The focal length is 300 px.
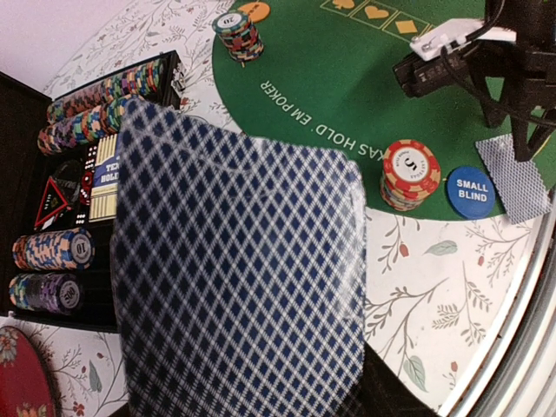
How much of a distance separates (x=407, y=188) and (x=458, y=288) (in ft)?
0.314

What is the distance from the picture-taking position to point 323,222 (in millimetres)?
69

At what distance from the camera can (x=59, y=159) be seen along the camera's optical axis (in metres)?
0.298

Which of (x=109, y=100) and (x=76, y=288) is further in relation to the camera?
(x=109, y=100)

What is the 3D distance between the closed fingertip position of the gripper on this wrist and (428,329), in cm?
15.8

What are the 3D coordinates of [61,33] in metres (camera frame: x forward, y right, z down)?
(0.367, -0.378, -0.302)

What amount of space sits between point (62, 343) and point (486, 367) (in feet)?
1.337

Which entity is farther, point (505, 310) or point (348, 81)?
point (348, 81)

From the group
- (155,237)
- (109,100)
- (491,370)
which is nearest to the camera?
(155,237)

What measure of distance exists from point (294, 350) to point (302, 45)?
32.2 centimetres

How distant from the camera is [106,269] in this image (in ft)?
0.749

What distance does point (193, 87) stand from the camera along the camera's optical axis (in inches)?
12.25

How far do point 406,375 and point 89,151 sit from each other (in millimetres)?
372

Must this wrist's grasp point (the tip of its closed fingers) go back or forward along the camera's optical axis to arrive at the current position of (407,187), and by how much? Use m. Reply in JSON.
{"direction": "forward", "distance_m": 0.092}

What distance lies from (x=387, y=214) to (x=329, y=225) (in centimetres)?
17.6

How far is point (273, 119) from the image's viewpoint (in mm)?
274

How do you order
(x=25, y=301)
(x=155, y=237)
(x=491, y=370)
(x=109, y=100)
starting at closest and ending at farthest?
1. (x=155, y=237)
2. (x=491, y=370)
3. (x=25, y=301)
4. (x=109, y=100)

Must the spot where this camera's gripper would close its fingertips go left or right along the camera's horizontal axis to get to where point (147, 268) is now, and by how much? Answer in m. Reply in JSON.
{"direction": "left", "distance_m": 0.023}

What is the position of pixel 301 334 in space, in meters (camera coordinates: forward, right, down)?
(0.064, 0.006, 0.030)

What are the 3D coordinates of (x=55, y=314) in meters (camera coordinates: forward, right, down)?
(0.215, -0.210, 0.104)

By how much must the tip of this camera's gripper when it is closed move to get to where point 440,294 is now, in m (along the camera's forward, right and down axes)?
(0.105, 0.127, 0.018)

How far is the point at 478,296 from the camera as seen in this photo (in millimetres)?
191

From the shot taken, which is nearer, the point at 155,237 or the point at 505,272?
the point at 155,237

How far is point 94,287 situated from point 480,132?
400mm

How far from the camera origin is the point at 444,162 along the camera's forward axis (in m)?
0.231

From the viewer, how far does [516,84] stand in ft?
0.468

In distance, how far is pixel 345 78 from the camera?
0.277 m
